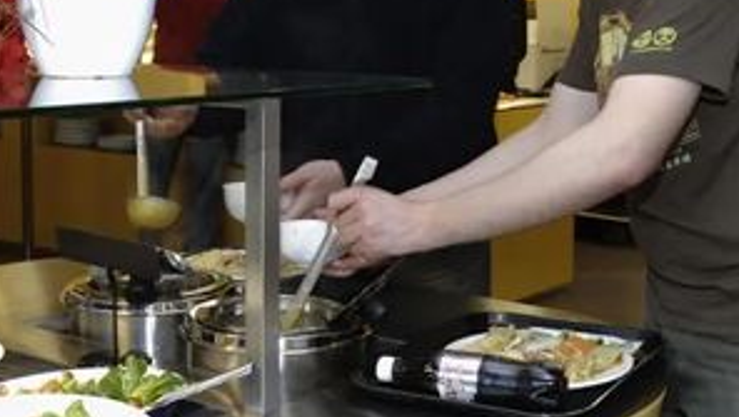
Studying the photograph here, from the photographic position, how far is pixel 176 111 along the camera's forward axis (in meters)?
1.47

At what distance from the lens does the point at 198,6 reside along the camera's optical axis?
503 cm

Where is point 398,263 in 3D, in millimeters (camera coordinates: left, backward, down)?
(-44, -2037, 83)

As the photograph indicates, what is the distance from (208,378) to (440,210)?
0.99 feet

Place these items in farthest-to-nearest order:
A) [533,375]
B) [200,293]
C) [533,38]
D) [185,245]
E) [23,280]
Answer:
1. [533,38]
2. [185,245]
3. [23,280]
4. [200,293]
5. [533,375]

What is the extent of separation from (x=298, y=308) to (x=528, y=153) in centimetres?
42

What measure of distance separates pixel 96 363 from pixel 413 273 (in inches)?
33.2

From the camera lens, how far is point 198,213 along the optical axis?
2.66 m

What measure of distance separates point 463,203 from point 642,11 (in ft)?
0.98

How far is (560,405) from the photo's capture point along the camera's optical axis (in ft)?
4.40

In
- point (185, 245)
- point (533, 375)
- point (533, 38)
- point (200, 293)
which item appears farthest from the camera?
point (533, 38)

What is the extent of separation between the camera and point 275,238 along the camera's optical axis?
135 centimetres

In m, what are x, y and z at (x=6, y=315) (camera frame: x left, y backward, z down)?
(0.46, -1.73, 0.13)

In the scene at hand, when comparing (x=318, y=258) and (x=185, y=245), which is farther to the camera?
(x=185, y=245)

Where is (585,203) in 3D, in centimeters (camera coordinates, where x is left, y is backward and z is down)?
(-24, -146, -1)

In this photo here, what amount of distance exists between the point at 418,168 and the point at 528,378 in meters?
0.92

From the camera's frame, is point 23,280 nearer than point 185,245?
Yes

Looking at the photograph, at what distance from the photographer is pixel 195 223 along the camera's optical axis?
8.55ft

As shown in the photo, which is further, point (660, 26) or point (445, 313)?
point (445, 313)

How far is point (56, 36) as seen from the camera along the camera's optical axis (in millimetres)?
1361

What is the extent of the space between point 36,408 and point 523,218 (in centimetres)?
54

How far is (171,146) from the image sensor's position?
214 centimetres

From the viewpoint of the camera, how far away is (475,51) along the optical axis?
228 cm
